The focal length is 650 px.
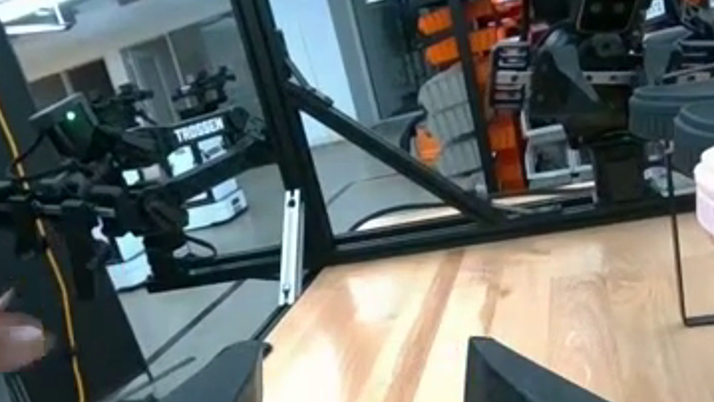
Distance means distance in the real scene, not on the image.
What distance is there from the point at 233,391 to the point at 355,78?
495.5 cm

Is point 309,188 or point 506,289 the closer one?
point 506,289

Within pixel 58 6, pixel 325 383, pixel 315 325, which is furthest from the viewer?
pixel 58 6

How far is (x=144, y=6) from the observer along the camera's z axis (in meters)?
4.53

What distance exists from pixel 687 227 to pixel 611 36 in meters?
0.22

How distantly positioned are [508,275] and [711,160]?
0.43 metres

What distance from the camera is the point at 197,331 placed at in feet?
9.98

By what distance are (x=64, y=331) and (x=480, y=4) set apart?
2064 mm

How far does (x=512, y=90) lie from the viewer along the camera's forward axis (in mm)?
587

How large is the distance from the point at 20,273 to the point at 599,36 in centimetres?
239.0

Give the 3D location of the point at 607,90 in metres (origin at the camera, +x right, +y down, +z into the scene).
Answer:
(0.212, -0.093, 0.578)

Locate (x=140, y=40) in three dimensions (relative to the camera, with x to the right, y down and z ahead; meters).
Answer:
(-1.553, -1.138, 4.549)

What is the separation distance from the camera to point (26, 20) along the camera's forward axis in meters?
4.43

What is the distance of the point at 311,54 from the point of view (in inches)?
196.13

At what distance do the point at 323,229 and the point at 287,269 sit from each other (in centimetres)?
7.8

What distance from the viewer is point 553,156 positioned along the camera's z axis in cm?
233.1

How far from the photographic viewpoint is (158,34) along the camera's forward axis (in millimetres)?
4552

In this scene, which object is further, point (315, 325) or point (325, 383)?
point (315, 325)

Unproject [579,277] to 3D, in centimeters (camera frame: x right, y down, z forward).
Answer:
(20.7, 7.3, 61.6)

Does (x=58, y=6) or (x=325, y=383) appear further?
(x=58, y=6)

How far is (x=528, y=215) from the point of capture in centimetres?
74.9

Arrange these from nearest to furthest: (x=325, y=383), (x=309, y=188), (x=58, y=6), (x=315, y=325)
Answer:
(x=325, y=383) → (x=315, y=325) → (x=309, y=188) → (x=58, y=6)

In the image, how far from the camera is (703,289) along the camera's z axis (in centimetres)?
53.6
